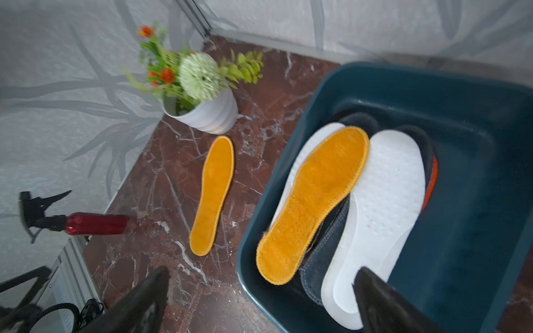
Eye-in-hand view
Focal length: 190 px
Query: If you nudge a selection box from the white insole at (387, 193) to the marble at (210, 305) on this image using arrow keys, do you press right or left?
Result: left
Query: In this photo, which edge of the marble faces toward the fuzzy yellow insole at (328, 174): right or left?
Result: right
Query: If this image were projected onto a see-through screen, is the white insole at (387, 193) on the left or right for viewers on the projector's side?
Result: right
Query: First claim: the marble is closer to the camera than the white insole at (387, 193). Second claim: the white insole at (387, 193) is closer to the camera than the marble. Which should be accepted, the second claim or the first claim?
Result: the second claim
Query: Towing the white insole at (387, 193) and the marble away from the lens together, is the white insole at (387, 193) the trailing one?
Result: yes
